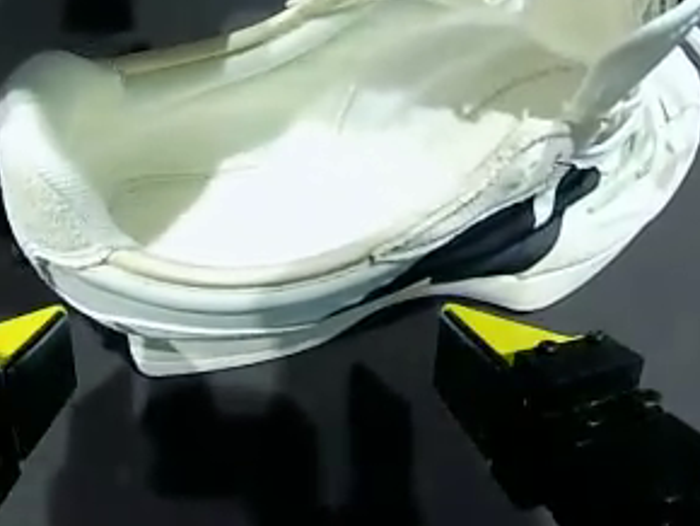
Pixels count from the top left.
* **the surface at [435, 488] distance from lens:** 187 millimetres
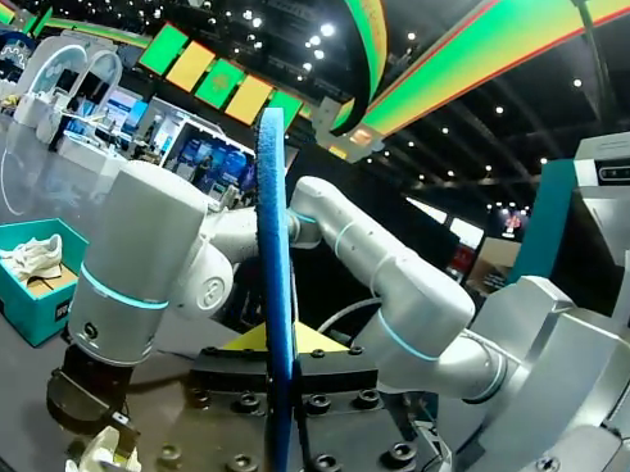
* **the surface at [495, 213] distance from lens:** 7198 millimetres
